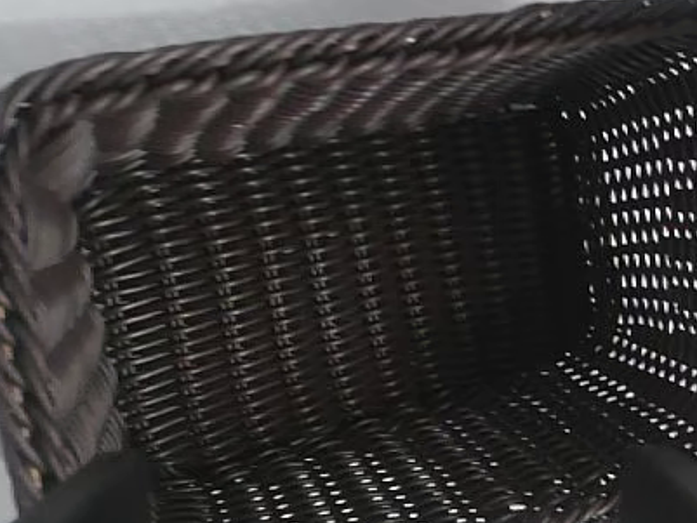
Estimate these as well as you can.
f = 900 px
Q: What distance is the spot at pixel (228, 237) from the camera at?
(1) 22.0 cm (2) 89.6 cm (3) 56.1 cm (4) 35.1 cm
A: (4)
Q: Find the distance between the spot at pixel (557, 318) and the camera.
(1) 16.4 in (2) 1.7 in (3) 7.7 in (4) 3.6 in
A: (1)
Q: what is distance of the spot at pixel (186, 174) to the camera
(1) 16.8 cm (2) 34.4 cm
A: (2)
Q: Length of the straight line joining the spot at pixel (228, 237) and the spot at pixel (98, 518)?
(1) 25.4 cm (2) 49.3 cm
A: (1)
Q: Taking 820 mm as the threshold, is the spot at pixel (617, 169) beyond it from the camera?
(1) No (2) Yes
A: (1)
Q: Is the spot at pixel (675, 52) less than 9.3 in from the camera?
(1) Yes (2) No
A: (2)
